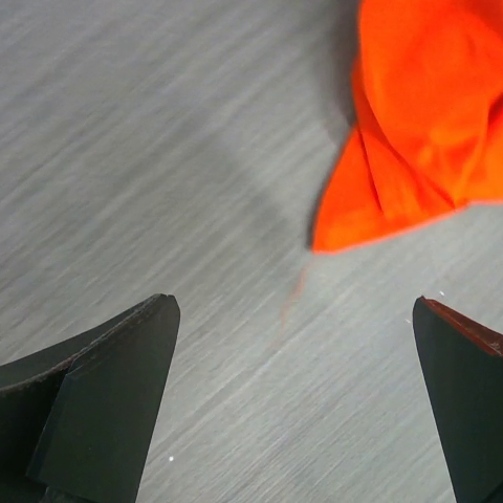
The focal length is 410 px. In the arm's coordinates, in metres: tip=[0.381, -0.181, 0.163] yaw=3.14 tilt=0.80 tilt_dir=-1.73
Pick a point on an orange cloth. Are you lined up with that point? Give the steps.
Orange cloth: at (476, 89)
Spot straight below the gripper: (264, 261)
Offset right in the picture: about 0.131 m
Offset up in the picture: about 0.111 m
Picture right, in the arm's axes = (cos(yaw), sin(yaw)) = (cos(3.14), sin(3.14)) = (-1.000, 0.002)
Picture up, in the arm's axes = (-sin(yaw), cos(yaw)) = (-0.002, -1.000)
Move = offset right * picture right + offset up * picture up = 0.131 * (-1.000, 0.002) + 0.111 * (-0.002, -1.000) = (-0.131, -0.111) m
Goal = tip + move = (0.381, -0.181) + (-0.131, -0.111) = (0.250, -0.292) m
Length of the move = sqrt((-0.131)^2 + (-0.111)^2) = 0.172 m
Lined up (within 0.02 m)? 0.172 >= 0.02, so no
